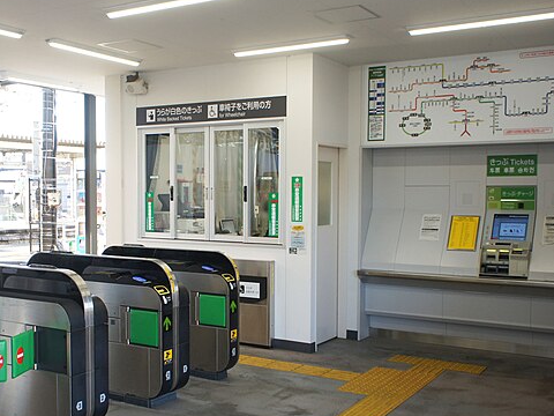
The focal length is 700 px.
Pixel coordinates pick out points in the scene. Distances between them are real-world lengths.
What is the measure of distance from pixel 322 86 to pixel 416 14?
182cm

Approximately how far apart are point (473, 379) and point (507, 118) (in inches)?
106

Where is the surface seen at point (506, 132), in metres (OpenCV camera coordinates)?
(2.35, -0.77, 7.42)

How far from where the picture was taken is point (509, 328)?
7.67 metres

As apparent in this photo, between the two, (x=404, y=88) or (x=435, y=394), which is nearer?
(x=435, y=394)

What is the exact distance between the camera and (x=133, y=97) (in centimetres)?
869

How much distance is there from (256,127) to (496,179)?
2707 mm

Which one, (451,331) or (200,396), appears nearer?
(200,396)

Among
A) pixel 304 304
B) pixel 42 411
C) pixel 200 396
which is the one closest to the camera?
pixel 42 411

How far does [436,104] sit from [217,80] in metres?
2.45

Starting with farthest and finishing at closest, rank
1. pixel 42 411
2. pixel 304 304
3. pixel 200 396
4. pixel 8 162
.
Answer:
pixel 8 162 > pixel 304 304 > pixel 200 396 > pixel 42 411

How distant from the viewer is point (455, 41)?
7008 millimetres

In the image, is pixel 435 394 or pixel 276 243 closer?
pixel 435 394

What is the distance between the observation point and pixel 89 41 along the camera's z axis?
276 inches

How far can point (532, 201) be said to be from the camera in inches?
303

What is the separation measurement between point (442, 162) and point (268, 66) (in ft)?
7.42

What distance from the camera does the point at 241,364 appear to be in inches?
277

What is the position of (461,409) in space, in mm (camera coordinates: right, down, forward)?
(1487, 1631, 5665)

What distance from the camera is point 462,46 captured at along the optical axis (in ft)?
23.9

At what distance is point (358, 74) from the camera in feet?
27.0

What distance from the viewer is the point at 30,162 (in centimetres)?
1145

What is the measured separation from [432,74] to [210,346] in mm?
3802

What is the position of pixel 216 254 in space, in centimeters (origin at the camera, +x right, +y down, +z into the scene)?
(-58, 45, 662)
